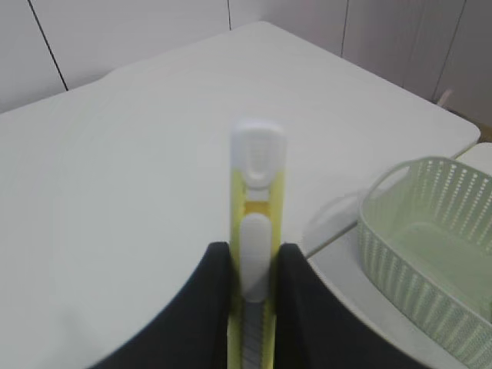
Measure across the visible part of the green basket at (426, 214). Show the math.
Real size ≈ 18.2 cm
Opposite edges: (425, 157), (425, 333)
Size in the image = 333 - 157 = 176 px
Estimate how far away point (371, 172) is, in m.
0.54
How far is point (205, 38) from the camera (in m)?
0.89
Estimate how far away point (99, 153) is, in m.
0.60
